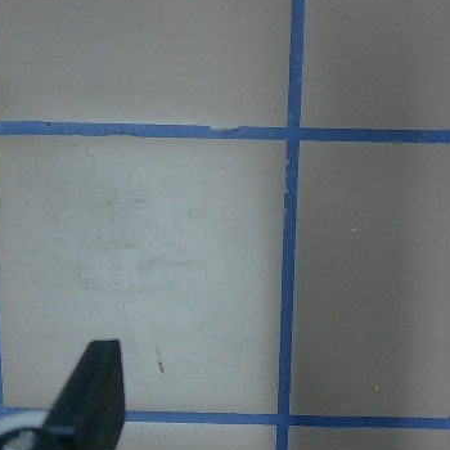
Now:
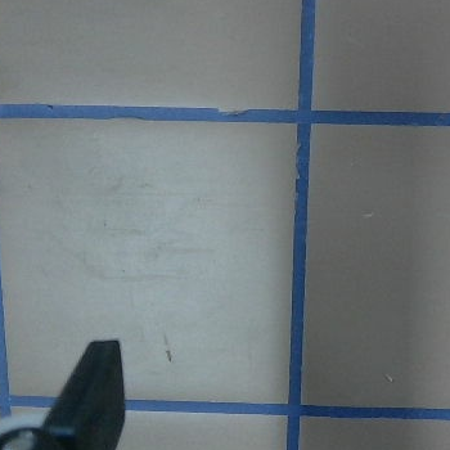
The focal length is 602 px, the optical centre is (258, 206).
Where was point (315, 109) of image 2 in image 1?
[303, 127]
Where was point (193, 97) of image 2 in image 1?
[186, 114]
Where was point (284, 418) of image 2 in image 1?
[273, 428]
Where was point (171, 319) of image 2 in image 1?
[164, 330]
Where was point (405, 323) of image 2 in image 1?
[391, 334]
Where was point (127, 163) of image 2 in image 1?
[122, 179]
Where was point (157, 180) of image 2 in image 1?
[151, 195]
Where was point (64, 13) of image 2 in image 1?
[62, 34]
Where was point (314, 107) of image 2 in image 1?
[302, 124]
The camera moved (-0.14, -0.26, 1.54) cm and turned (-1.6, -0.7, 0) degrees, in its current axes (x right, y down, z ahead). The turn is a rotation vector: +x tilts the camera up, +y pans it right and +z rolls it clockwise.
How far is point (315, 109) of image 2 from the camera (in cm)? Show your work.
In image 1: (303, 127)
Lens distortion: small
Without the rotation = (303, 127) rotated by (1.6, 0.7, 0) degrees = (311, 110)
Parallax in x = 311 − 315 = -4 px, too small to triangulate
Depth by eye ≈ 44.0 cm
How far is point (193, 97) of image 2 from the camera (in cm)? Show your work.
In image 1: (186, 114)
Lens distortion: small
Without the rotation = (186, 114) rotated by (1.6, 0.7, 0) degrees = (193, 97)
Parallax in x = 193 − 193 = 0 px, too small to triangulate
Depth by eye ≈ 44.1 cm
